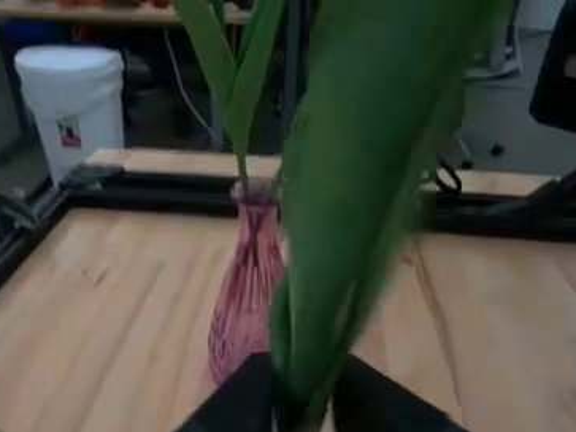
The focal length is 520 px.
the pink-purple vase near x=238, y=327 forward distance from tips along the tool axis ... 22.3 centimetres
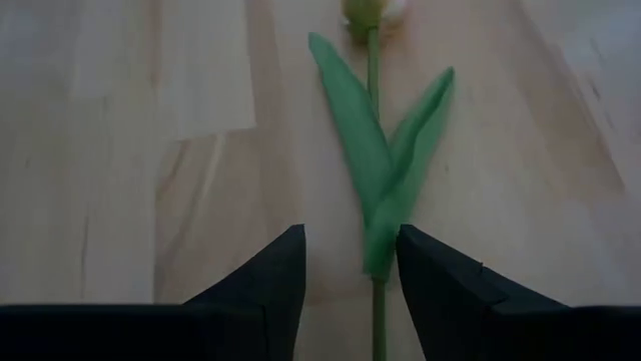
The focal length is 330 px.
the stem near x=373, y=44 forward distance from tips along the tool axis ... 6.2 centimetres
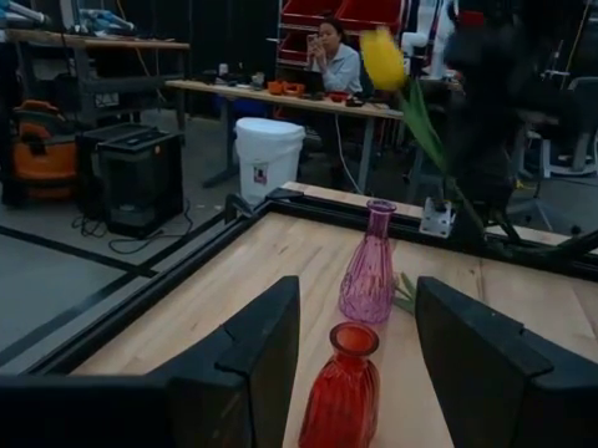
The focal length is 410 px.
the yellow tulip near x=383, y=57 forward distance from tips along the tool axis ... 28.5 centimetres
